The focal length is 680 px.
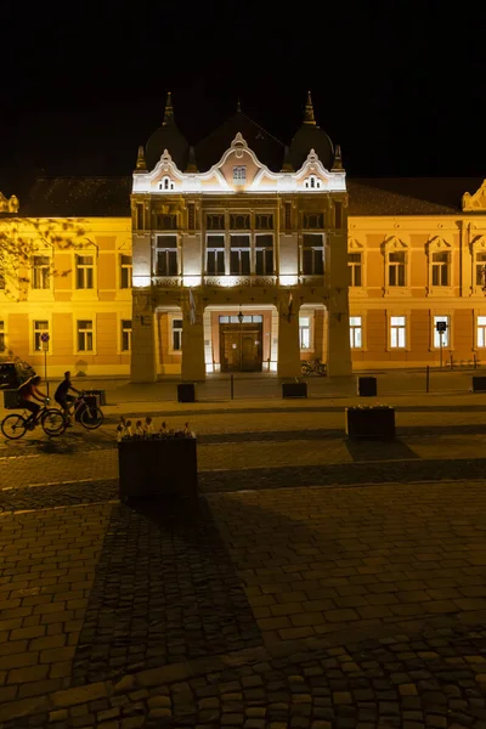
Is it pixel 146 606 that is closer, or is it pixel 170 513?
pixel 146 606

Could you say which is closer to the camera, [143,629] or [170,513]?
[143,629]

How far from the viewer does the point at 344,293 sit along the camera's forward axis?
3819 cm

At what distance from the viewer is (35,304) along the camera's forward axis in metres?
41.8

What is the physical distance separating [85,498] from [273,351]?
31.4m

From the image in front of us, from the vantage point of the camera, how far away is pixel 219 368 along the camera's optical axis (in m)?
41.2

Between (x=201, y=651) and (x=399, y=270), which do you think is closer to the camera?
(x=201, y=651)

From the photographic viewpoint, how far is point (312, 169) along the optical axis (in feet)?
125

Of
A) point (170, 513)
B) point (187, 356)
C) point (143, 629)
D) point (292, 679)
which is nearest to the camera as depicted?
point (292, 679)

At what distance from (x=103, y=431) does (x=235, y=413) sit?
196 inches

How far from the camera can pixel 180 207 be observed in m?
37.8

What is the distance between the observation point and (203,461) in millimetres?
12750

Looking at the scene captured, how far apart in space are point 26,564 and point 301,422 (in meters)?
11.9

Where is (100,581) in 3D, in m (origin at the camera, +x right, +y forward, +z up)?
(-1.36, 6.53, -2.07)

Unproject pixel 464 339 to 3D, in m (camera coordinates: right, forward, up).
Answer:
(13.80, 42.56, 1.55)

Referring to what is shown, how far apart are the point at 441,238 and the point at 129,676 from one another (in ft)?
135

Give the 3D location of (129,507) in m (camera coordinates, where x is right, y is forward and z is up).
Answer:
(-1.55, 9.30, -1.94)

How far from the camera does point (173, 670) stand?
4742mm

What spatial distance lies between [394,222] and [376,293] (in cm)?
447

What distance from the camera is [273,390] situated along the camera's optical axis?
30125mm

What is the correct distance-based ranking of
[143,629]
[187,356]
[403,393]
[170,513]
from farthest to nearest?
[187,356]
[403,393]
[170,513]
[143,629]

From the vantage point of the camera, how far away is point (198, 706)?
4.26 meters

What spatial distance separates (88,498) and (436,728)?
687 centimetres
